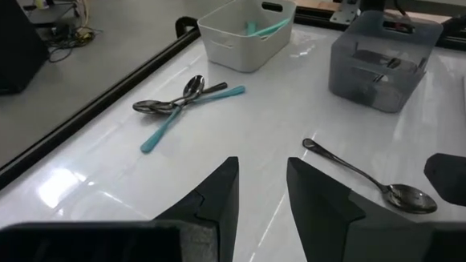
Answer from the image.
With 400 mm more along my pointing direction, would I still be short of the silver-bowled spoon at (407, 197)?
no
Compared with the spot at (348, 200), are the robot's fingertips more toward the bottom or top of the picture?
top
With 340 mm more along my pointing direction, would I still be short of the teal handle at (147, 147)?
no
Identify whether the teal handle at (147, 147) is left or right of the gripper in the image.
left
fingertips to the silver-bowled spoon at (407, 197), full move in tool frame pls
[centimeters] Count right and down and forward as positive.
[+17.7, +12.4, +14.9]
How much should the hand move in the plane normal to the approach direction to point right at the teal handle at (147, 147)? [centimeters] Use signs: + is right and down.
[-14.9, +11.1]
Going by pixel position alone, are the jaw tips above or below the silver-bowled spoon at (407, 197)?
above
